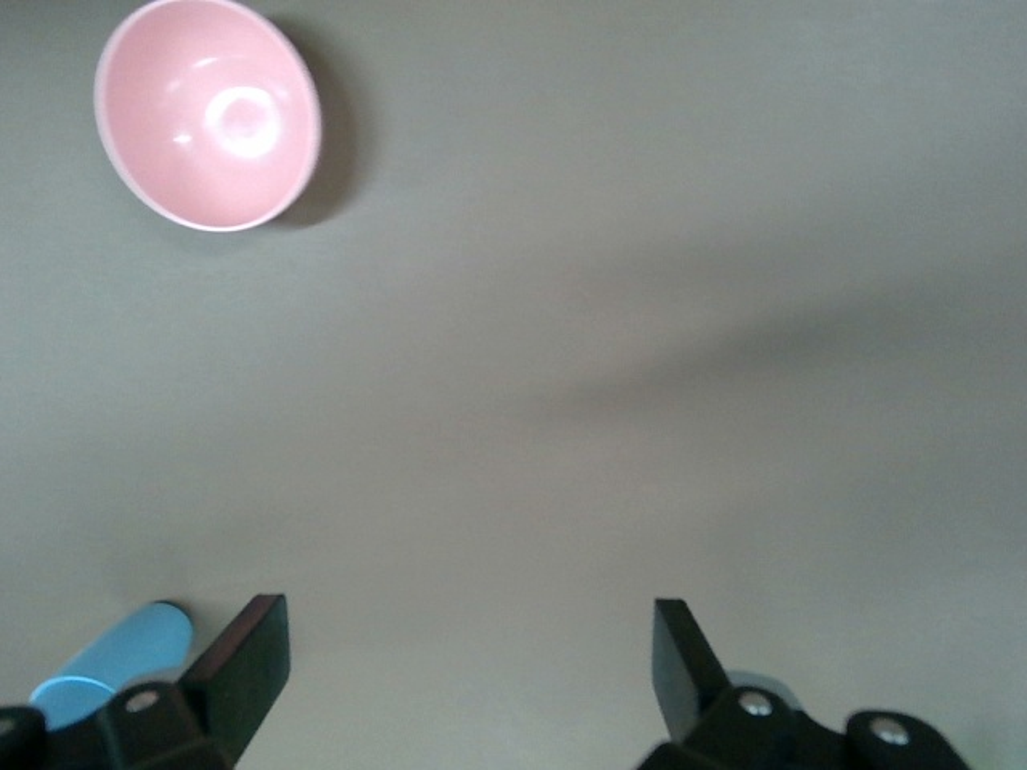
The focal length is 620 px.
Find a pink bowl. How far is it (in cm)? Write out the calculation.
Location: (204, 97)
Endpoints: (97, 115), (320, 115)
Apparent size = 320 − 97 = 223 px
Actual size ≈ 14.1 cm
Depth = focal length × actual size / apparent size = 620 × 14.1 / 223 = 39.2 cm
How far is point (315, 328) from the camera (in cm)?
47.0
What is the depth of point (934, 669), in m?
0.544
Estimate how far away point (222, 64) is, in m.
0.407
